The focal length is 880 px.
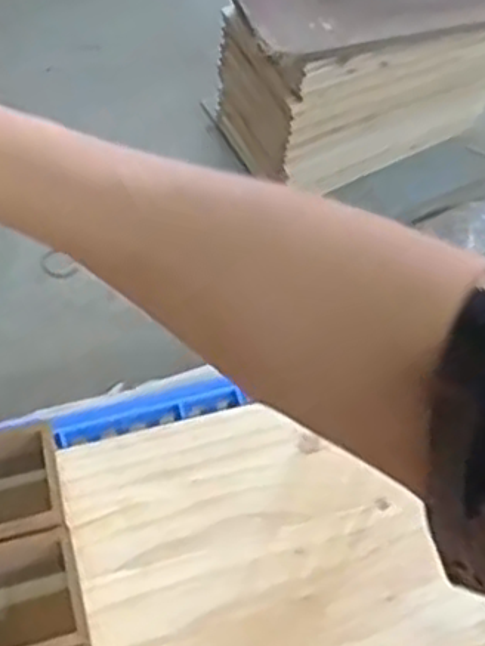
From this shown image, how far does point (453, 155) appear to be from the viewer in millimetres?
1693

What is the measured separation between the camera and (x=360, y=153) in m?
1.454

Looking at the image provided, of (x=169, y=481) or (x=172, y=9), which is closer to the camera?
(x=169, y=481)

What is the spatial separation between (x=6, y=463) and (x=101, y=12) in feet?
4.550

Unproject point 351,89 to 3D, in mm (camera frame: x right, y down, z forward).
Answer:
(172, -369, 1367)

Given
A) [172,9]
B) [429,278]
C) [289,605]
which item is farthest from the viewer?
[172,9]

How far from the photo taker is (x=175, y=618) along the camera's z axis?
2.692 ft

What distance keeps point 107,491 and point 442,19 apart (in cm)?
84.7

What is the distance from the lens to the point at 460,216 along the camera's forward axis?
1486 millimetres

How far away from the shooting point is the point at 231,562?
2.758 feet

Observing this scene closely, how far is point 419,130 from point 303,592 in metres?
1.014

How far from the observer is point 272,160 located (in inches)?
59.04

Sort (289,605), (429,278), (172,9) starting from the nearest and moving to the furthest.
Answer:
(429,278) < (289,605) < (172,9)

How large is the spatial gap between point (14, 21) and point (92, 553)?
142.5 cm

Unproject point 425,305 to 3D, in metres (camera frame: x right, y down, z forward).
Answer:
(0.059, -0.006, 0.289)

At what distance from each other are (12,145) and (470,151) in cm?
150.3

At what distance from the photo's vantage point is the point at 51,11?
189.1 cm

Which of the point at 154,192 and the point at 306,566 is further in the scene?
the point at 306,566

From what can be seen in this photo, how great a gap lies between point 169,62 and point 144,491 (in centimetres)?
131.0

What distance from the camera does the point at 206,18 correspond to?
1875mm

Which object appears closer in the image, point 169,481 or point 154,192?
point 154,192

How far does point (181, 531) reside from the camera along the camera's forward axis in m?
0.858

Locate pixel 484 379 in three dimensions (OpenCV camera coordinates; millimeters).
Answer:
(72, 16, 270)
